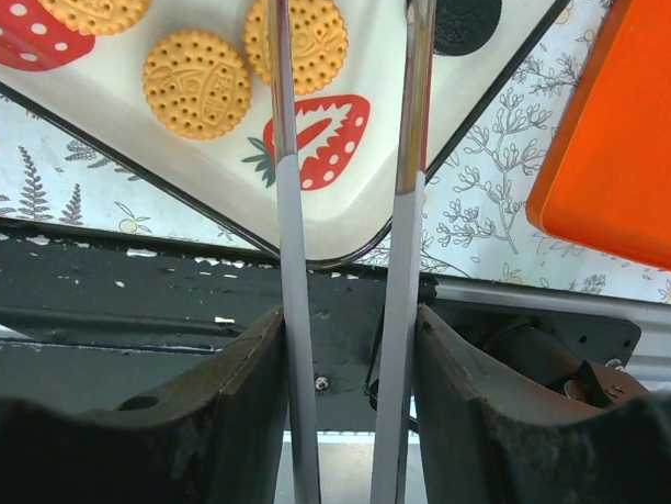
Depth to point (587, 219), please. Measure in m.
0.299 m
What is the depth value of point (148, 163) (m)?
0.236 m
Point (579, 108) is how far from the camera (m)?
0.260 m
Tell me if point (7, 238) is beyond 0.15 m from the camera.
Yes
